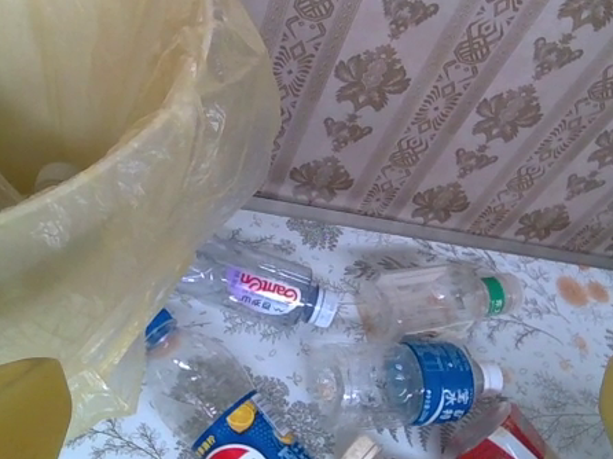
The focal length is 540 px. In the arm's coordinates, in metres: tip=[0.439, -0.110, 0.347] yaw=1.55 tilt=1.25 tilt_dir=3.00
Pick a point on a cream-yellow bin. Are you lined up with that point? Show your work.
Cream-yellow bin: pixel (73, 26)
Going straight down, the gripper lands: below the image
Error right in the image ≈ -0.116 m
Error up in the image ≈ 0.243 m
Image right, in the arm's axes = (cos(yaw), sin(yaw)) = (cos(1.55), sin(1.55)) = (0.021, 1.000)
Image up, in the arm's axes = (-sin(yaw), cos(yaw)) = (-1.000, 0.021)
Move = error right × image right + error up × image up = -0.116 × (0.021, 1.000) + 0.243 × (-1.000, 0.021) = (-0.245, -0.111) m
Goal = tip + move = (0.439, -0.110) + (-0.245, -0.111) = (0.194, -0.221) m
Distance to move = √((-0.245)² + (-0.111)²) = 0.269 m
Lined up (within 0.02 m)? 0.269 ≥ 0.02, so no
